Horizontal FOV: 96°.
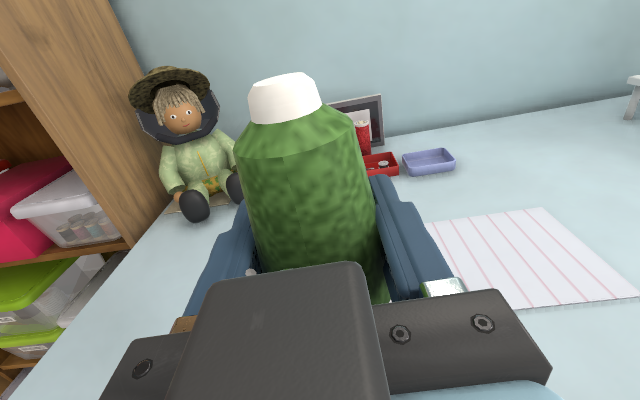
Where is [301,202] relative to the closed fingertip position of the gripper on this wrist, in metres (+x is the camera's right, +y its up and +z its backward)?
(-0.005, 0.003, 0.062)

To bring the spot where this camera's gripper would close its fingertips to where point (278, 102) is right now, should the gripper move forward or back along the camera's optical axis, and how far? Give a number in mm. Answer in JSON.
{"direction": "back", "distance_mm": 67}

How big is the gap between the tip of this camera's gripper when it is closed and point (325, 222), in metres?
0.058

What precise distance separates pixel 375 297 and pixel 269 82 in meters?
0.095

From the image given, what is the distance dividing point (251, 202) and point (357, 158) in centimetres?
4.2

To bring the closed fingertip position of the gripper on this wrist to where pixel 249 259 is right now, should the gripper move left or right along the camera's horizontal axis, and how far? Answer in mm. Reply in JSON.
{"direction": "left", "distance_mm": 27}

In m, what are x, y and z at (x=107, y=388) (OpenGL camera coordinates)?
(-0.049, -0.043, -0.066)

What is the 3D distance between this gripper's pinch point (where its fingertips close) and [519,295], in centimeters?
28.5

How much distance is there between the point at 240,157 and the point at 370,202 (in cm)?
5.3

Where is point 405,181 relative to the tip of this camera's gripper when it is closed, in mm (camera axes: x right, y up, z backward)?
(167, 40, -398)

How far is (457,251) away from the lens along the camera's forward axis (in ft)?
1.248

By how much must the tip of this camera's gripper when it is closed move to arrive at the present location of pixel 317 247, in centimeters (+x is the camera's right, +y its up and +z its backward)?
(0.0, -1.3, 5.4)

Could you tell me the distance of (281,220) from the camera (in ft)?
0.330

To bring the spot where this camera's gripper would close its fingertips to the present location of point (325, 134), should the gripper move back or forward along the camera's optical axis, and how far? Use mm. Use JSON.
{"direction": "back", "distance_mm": 65}

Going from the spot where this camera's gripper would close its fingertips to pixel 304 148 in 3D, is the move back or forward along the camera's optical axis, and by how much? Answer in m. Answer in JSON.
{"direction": "back", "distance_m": 0.068}

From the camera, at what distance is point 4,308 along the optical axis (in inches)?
26.95

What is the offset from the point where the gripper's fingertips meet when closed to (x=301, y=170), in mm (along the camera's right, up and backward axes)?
(-5, 13, 66)

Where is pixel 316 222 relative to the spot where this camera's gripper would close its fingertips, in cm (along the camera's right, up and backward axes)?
(0.0, -0.4, 5.8)

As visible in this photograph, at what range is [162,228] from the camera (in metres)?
0.580

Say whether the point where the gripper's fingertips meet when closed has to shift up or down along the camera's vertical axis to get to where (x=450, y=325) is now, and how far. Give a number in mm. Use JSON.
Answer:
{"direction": "down", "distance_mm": 24}
